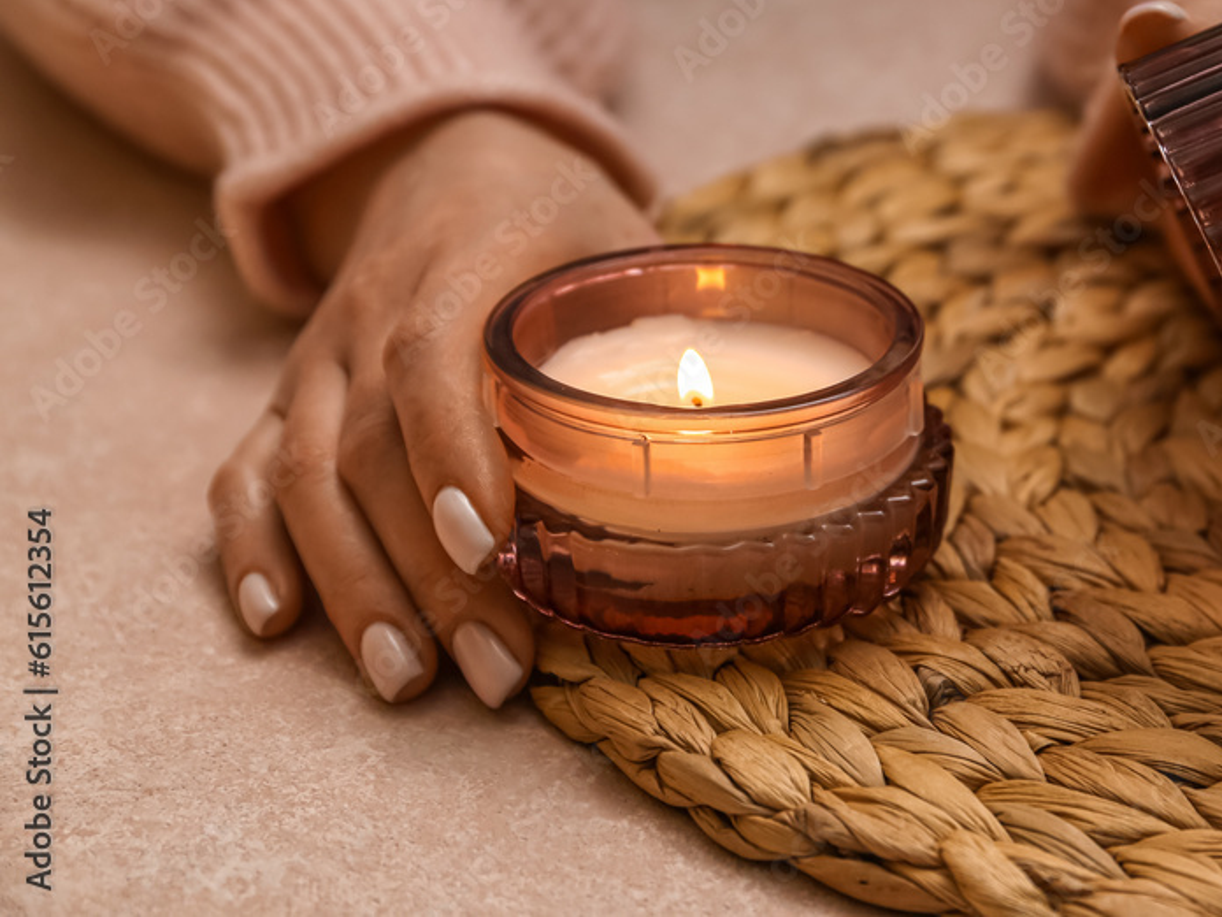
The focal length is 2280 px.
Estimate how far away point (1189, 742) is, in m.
0.434
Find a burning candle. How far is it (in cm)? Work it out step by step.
Position in the image: (713, 443)
Endpoints: (499, 422), (948, 464)
Apparent size = sqrt((948 - 499)^2 + (464 - 422)^2) = 451 px
Physical size ≈ 8.8 cm
Depth = focal length * physical size / apparent size = 2280 * 8.8 / 451 = 44.5 cm
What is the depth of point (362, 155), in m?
0.607
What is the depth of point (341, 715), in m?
0.449
